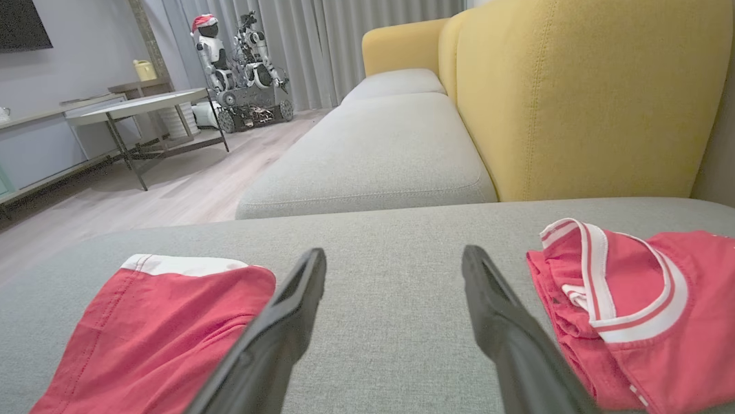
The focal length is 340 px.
est. distance point <334, 27> to the garment @ <148, 347>:
3.83 m
farther of point <334, 27> and the garment @ <148, 347>:
Point <334, 27>
distant one of point <348, 14>, point <222, 374>:
Point <348, 14>
more remote of point <183, 49> and point <129, 344>:
Point <183, 49>
point <124, 7> camera distance:
3.17 m
point <285, 347> depth from viewpoint:
0.08 m
d(point <124, 7>, point <129, 344>):
3.97 m
3D distance between point <183, 49> and point <222, 374>:
4.55 m
